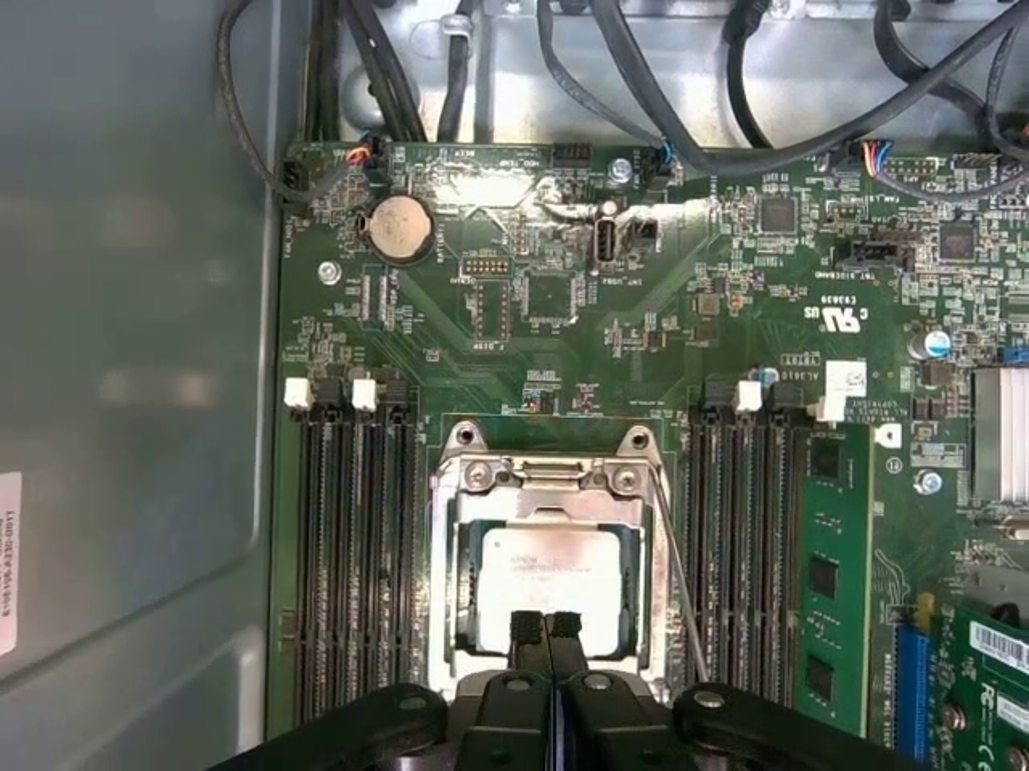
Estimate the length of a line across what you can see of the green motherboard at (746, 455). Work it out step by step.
Actual span ≈ 22.8 cm
Opposite edges: (277, 438), (1008, 465)
Span in pixels = √((1008 − 277)² + (465 − 438)²) = 731 px
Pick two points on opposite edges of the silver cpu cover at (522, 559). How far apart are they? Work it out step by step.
Actual span ≈ 7.5 cm
Opposite edges: (432, 558), (668, 562)
Span in pixels = √((668 − 432)² + (562 − 558)²) = 236 px
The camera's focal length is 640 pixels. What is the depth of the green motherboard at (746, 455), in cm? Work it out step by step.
Distance = focal length × actual span / span in pixels = 640 × 22.8 / 731 = 20.0 cm
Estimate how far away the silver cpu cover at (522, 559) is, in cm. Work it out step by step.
Distance = focal length × actual span / span in pixels = 640 × 7.5 / 236 = 20.3 cm
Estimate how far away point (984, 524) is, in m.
0.201
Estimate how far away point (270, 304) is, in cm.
20.6
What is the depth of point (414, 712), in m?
0.104
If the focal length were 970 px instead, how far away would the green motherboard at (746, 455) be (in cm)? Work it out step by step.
Distance = focal length × actual span / span in pixels = 970 × 22.8 / 731 = 30.3 cm
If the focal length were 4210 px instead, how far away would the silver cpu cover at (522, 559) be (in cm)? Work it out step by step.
Distance = focal length × actual span / span in pixels = 4210 × 7.5 / 236 = 133.8 cm
